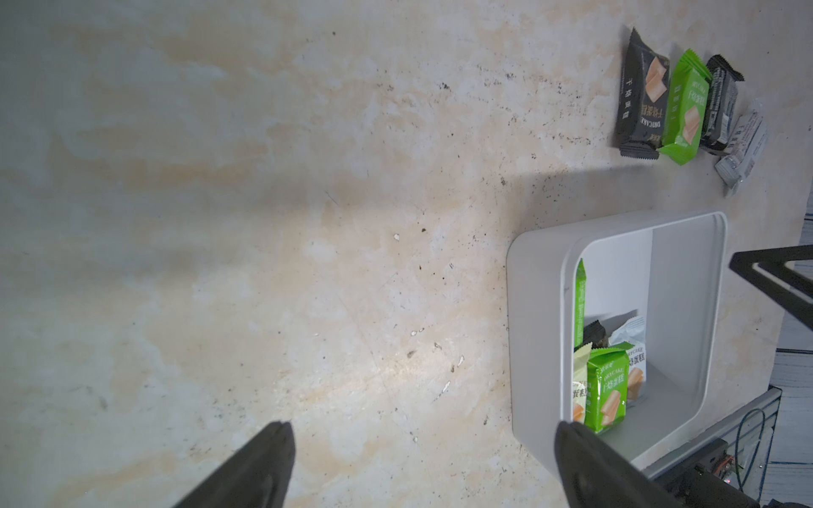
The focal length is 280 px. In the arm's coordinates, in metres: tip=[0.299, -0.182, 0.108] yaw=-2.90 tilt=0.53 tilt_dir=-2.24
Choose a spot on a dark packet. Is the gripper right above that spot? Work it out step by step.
Dark packet: at (593, 331)
Where the gripper would land: (348, 323)
Offset right in the image ~ 0.217 m
Offset up in the image ~ -0.035 m
Image right, in the arm's axes = (cos(yaw), sin(yaw)) = (cos(-2.90), sin(-2.90)) = (-0.971, -0.239)
Image up, in the arm's axes = (-sin(yaw), cos(yaw)) = (0.239, -0.971)
Move = offset right * image right + offset up * image up = 0.217 * (-0.971, -0.239) + (-0.035) * (0.239, -0.971) = (-0.219, -0.018) m
New position = tip + move = (0.299, -0.182) + (-0.219, -0.018) = (0.080, -0.200) m
Distance to move = sqrt((-0.219)**2 + (-0.018)**2) = 0.220 m
Lined up (within 0.02 m)? 0.220 >= 0.02, so no
